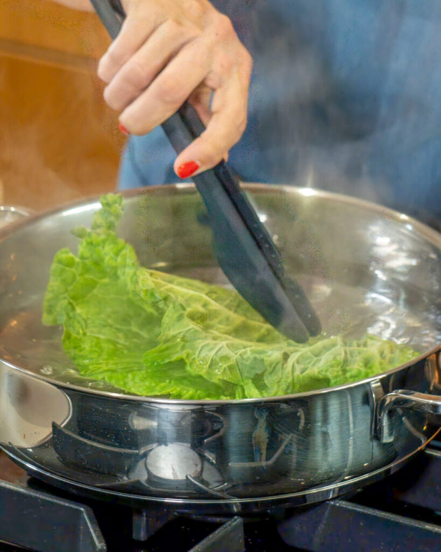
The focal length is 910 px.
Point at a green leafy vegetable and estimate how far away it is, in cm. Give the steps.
Position in the image: (186, 329)
Edge pixels: (48, 288), (410, 359)
Span in the image = sqrt((410 - 48)^2 + (359 - 288)^2) = 369 px
Actual span: about 23.0 cm
Depth = focal length * actual span / span in the image = 910 * 23.0 / 369 = 56.7 cm
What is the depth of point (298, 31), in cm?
72.8
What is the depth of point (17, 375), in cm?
47.1
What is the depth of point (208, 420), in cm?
44.6
